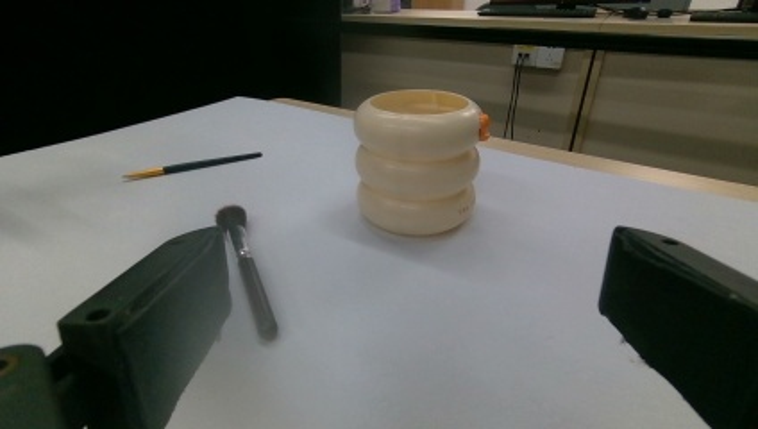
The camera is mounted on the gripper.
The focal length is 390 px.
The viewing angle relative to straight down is 59 degrees.
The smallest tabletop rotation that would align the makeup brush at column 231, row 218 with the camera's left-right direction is 60 degrees.
